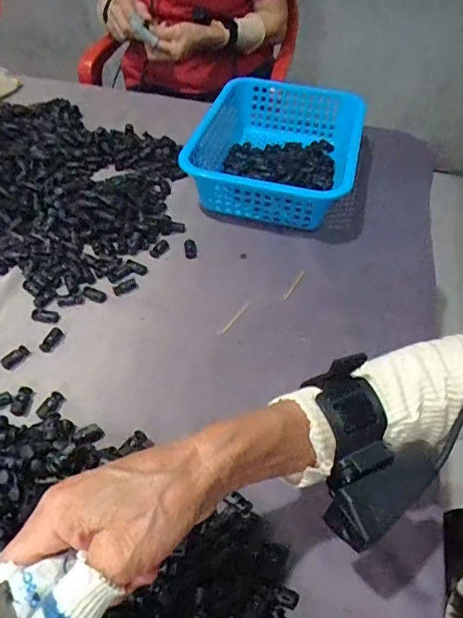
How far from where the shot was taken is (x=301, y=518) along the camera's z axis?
39.2 centimetres

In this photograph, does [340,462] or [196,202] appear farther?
[196,202]

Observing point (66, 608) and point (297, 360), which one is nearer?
point (66, 608)

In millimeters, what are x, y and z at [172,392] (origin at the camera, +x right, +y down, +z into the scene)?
(-57, 81, 472)

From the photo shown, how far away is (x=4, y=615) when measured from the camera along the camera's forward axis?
20.5cm

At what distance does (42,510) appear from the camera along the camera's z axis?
228 millimetres

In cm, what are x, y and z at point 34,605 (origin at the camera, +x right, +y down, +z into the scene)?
(-8.7, 13.1, 21.2)

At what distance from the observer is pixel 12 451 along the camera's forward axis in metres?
0.391

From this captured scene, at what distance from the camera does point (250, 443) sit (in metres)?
0.257

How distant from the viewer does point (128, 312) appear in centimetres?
54.2

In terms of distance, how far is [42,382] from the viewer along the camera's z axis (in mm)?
474

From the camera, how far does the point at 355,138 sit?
0.721m

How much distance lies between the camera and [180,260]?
59.9cm

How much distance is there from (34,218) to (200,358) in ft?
0.981

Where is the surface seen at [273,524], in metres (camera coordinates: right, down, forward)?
(0.034, 0.173, 0.388)

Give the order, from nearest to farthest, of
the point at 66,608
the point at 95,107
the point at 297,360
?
the point at 66,608
the point at 297,360
the point at 95,107

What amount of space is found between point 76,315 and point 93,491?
331 mm

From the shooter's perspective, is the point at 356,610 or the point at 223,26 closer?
the point at 356,610

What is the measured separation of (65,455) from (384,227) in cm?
97.9

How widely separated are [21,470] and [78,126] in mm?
599

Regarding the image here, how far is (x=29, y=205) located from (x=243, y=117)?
0.383 metres

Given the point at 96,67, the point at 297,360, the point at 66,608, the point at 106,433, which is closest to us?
the point at 66,608

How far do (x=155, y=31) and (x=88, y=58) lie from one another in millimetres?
250
